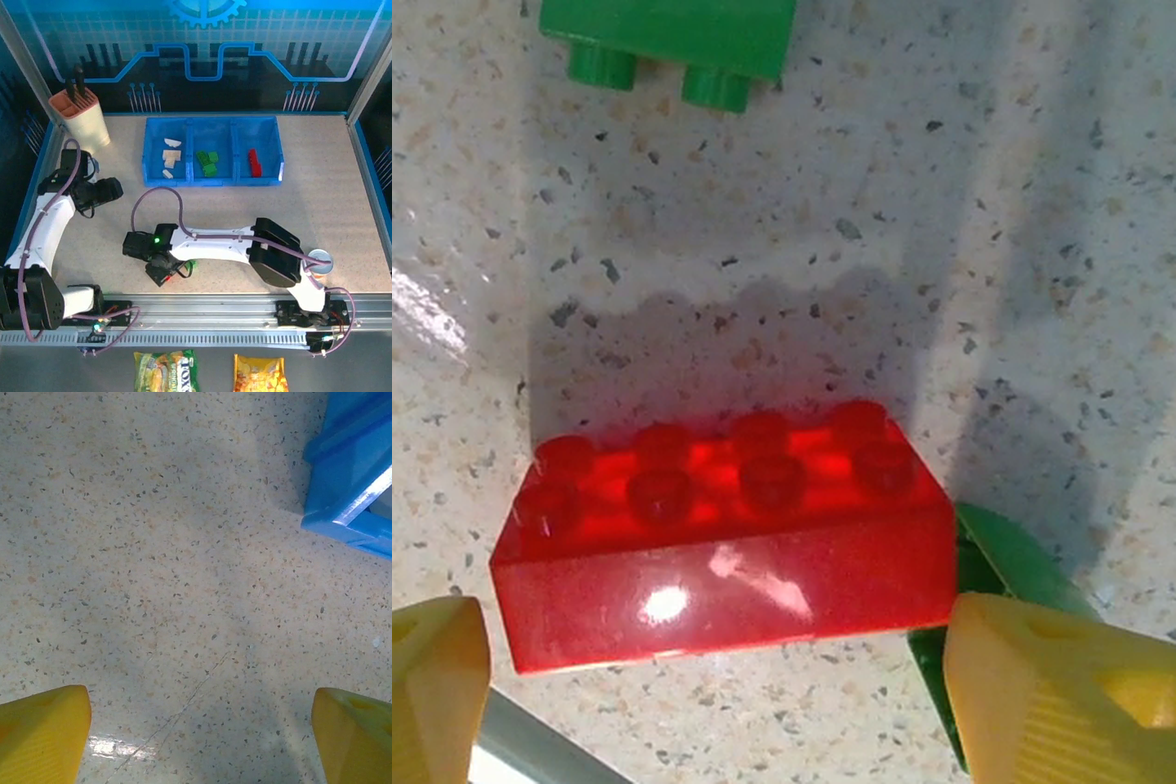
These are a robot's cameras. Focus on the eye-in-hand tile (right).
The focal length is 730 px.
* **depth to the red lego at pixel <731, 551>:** 4 inches
